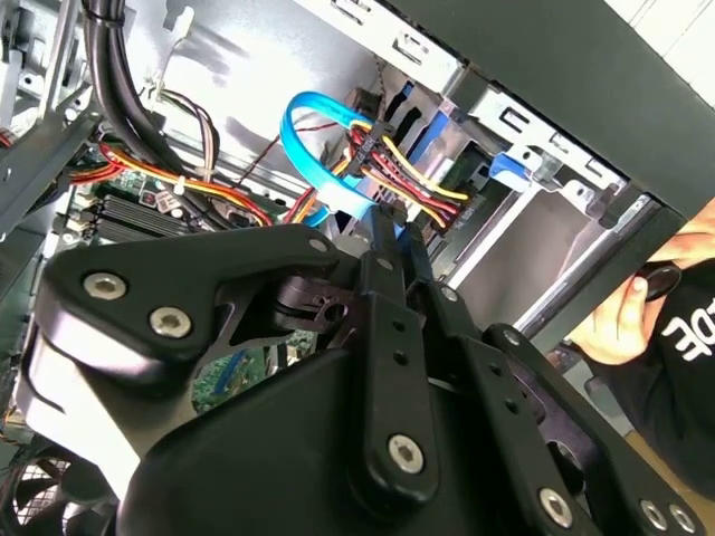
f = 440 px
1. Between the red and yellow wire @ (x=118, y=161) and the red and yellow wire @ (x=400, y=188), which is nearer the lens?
the red and yellow wire @ (x=400, y=188)
